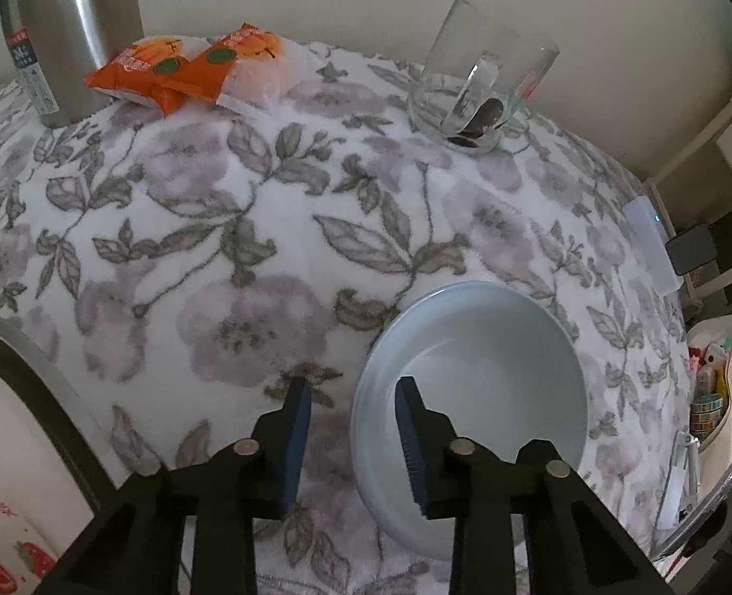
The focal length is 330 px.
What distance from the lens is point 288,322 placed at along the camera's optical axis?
158 millimetres

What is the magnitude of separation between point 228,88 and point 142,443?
22.0 centimetres

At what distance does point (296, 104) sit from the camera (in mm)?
208

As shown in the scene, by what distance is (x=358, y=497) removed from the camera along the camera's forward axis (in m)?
0.14

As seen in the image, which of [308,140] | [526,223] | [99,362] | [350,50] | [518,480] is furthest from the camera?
[350,50]

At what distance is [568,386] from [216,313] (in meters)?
0.18

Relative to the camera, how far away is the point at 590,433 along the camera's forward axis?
0.581ft

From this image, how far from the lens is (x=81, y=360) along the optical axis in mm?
121

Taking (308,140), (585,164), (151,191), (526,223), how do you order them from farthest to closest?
(585,164)
(526,223)
(308,140)
(151,191)

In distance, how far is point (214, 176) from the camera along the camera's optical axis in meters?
0.17

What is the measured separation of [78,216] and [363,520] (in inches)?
9.77

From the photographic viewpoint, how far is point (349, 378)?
0.510 feet

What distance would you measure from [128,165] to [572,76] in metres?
0.47

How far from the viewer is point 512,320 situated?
0.449ft

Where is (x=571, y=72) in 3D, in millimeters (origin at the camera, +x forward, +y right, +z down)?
(264, 256, -275)

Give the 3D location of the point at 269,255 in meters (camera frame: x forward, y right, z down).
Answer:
(0.167, -0.051, -0.023)

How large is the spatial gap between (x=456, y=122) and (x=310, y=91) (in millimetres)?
116

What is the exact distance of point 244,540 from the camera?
47 millimetres

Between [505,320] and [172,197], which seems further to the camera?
[172,197]

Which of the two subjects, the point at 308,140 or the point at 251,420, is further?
the point at 308,140

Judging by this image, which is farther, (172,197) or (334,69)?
(334,69)

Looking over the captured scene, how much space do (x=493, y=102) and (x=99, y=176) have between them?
28.2 cm

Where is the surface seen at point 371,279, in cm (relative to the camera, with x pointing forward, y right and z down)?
(17.5, 0.3, -1.0)
